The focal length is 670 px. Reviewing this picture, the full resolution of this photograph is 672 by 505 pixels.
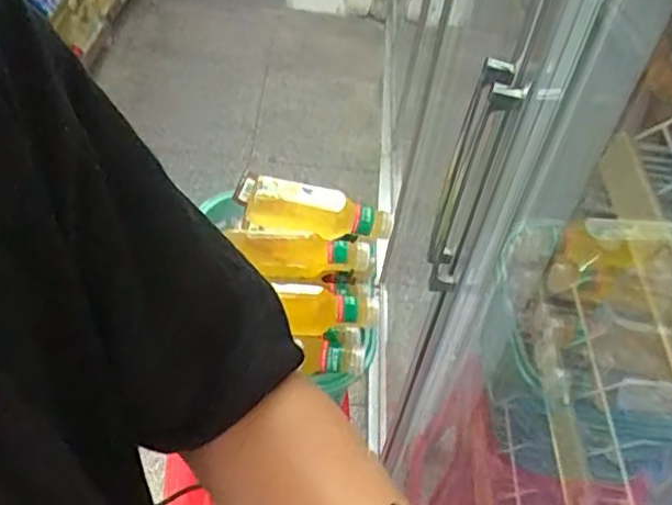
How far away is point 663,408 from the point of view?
87.9 cm

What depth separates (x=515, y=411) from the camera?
110.2 centimetres

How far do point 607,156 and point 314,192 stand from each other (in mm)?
370

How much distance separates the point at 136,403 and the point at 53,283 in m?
0.08

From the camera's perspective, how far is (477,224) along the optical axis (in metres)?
1.10

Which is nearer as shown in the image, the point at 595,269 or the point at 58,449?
the point at 58,449

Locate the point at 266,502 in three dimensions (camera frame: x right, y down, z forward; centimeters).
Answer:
(-3.1, 11.1, 29.0)

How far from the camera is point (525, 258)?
104.7 centimetres

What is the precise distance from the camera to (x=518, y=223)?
1043 millimetres

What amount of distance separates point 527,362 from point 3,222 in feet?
3.01

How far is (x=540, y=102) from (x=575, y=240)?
0.32m

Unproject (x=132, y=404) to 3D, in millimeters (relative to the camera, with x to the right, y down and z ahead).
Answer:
(-92, 69, 294)

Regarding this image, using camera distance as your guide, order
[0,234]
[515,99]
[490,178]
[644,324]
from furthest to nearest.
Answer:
[490,178] > [644,324] > [515,99] > [0,234]

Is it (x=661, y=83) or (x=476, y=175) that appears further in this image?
(x=476, y=175)

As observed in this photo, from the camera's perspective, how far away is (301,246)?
0.93 meters

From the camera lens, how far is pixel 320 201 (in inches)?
37.05

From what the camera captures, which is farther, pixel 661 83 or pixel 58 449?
pixel 661 83

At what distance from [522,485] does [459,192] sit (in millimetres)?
477

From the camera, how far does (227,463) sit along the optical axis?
312 mm

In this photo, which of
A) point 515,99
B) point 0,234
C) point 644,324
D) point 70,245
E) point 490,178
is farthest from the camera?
point 490,178

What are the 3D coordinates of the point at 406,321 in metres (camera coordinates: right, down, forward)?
(0.196, 0.193, 1.867)

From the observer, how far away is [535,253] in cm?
102.0

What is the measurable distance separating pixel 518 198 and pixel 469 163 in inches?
3.51
